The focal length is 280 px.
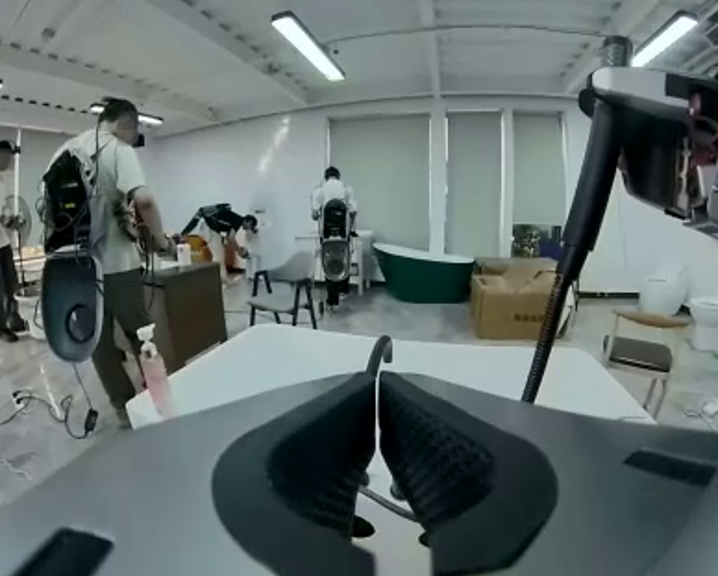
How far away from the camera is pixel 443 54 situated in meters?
2.36

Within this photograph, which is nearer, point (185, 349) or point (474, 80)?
point (185, 349)

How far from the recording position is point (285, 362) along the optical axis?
1110 mm

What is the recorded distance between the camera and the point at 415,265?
10.553 feet

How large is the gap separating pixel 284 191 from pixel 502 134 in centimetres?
341.2

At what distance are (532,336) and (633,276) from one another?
2.41 metres

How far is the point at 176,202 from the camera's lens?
4794 millimetres

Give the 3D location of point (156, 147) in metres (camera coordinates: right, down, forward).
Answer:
(-4.368, -2.780, 4.719)

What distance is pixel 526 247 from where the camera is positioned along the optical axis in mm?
3560

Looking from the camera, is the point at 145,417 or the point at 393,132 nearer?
the point at 145,417

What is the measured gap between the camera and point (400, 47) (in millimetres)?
2254

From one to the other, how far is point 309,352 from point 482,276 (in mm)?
2167

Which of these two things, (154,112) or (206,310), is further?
(154,112)

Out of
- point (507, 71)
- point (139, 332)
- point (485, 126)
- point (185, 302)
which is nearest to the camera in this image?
point (139, 332)

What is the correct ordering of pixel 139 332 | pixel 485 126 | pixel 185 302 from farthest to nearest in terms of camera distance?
pixel 485 126 → pixel 185 302 → pixel 139 332

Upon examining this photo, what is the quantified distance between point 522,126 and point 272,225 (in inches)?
161.23

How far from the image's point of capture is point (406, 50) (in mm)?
2318

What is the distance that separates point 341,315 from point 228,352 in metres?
1.96

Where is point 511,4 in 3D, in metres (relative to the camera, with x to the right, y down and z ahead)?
(1.275, -2.307, 1.385)

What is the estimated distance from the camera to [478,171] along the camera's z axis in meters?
3.49

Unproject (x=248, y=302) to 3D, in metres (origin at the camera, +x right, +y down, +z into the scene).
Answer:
(-0.838, 0.128, 2.090)

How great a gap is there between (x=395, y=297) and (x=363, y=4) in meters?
3.23

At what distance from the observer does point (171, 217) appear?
4.90m
